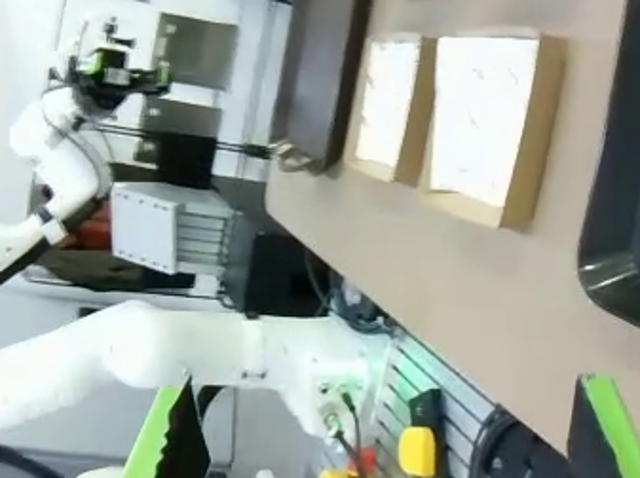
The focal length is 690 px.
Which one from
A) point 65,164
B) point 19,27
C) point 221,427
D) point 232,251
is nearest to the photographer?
point 65,164

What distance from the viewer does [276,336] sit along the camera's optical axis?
3.298ft

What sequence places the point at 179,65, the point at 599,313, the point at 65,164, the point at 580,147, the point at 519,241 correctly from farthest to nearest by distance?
the point at 179,65, the point at 65,164, the point at 519,241, the point at 580,147, the point at 599,313

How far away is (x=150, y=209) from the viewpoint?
2035mm

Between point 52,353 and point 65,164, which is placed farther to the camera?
point 65,164

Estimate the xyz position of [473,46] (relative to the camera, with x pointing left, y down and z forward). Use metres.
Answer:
(-0.123, -0.155, 0.529)

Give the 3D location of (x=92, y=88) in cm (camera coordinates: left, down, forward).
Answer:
(33.7, -21.8, 96.0)

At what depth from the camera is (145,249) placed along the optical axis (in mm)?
2084

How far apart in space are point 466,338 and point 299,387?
50.6 centimetres

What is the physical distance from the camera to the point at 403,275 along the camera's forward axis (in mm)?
656

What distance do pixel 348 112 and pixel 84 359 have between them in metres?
0.49

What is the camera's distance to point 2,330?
4.12 meters

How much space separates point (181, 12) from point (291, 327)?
3606mm

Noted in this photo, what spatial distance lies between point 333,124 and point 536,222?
0.40 metres

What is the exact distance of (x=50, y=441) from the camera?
417.2cm

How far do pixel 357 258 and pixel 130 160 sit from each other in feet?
12.31

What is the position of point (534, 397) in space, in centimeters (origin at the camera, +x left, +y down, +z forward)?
(-14.6, 11.0, 45.1)

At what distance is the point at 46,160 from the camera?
1.03 m

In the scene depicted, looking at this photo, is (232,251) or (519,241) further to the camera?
(232,251)

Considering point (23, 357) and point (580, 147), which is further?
point (23, 357)

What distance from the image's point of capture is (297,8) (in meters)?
1.08

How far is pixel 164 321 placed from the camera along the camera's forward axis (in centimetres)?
94.4

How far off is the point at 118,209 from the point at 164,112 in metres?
2.32
